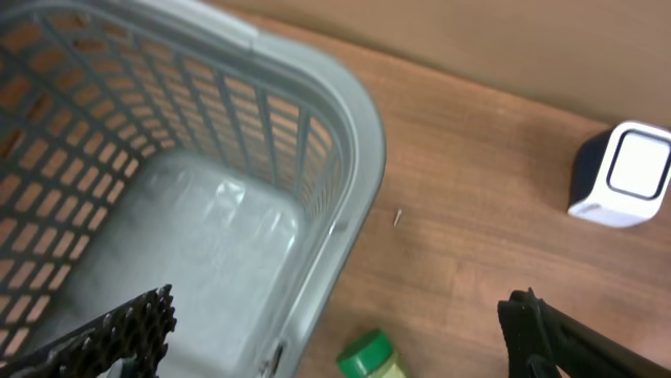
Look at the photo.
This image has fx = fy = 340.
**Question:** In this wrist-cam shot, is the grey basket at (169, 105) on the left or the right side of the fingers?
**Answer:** Confirmed: left.

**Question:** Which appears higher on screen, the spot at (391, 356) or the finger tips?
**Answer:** In the 2D image, the finger tips appear higher than the spot at (391, 356).

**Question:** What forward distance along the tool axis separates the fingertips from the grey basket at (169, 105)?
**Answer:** The grey basket at (169, 105): 0.270 metres.

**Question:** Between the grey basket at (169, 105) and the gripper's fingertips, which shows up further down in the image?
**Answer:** The gripper's fingertips are further down in the image.

